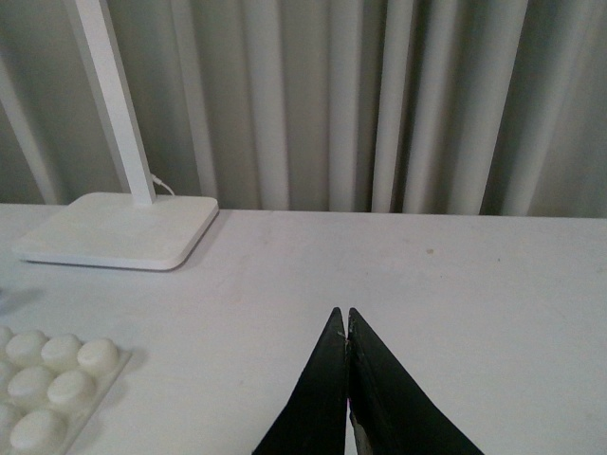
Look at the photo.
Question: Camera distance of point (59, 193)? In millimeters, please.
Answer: ~632mm.

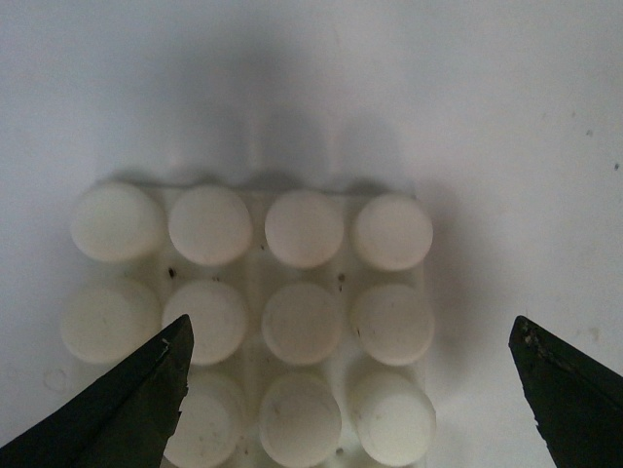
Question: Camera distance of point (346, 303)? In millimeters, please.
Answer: ~149mm.

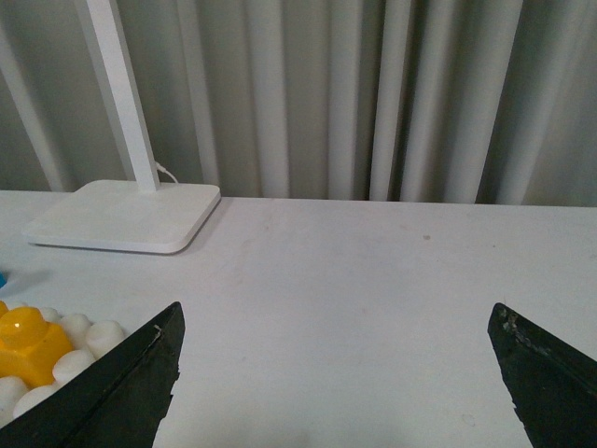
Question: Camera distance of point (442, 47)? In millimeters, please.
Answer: ~445mm.

